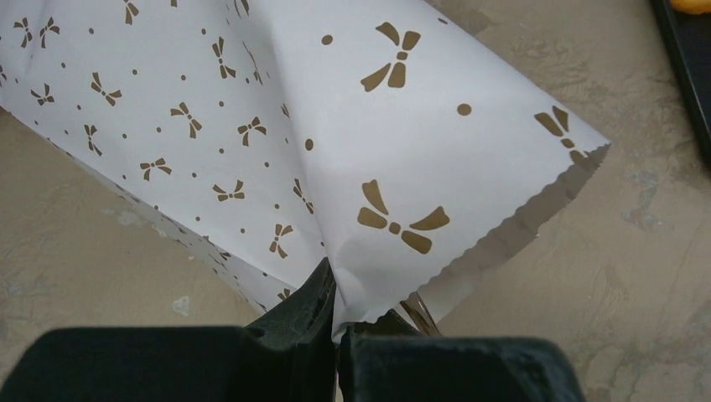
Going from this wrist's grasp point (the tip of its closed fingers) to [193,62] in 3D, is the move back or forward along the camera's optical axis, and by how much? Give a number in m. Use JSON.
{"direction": "forward", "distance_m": 0.033}

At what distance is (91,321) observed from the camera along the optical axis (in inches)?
12.14

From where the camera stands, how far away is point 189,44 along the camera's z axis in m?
0.180

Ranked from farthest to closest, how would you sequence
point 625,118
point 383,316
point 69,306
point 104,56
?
point 625,118
point 69,306
point 104,56
point 383,316

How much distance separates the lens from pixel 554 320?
319 mm

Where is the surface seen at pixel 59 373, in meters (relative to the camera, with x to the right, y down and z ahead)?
(-0.026, 0.014, 0.030)

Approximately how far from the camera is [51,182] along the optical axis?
1.034 ft

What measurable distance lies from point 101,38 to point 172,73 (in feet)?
0.155

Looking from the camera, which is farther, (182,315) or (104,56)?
(182,315)

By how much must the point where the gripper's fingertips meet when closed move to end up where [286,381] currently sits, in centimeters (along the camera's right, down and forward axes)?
(-0.3, 0.0, -10.0)

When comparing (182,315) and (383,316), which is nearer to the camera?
(383,316)

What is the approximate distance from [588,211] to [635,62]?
0.150 meters

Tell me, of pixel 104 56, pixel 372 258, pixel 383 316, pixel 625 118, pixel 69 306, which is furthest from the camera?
pixel 625 118

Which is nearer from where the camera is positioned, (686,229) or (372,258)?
(372,258)

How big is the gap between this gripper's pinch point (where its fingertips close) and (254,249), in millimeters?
62

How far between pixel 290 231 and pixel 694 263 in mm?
370

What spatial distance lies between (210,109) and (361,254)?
0.411ft

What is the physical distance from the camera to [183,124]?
0.189 meters

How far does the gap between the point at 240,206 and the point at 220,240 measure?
0.021 meters

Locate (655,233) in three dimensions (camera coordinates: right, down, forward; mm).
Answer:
(269, 26, 326)

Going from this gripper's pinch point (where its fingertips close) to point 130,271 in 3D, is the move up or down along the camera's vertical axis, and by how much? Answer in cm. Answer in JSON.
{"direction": "down", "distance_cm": 3.5}

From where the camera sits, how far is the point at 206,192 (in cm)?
19.2

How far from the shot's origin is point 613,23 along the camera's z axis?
1.110ft

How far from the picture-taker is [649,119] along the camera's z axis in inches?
13.10

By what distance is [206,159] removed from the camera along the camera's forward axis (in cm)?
19.0

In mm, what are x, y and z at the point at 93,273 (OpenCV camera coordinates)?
(-233, 60, 311)

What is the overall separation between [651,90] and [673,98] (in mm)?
21
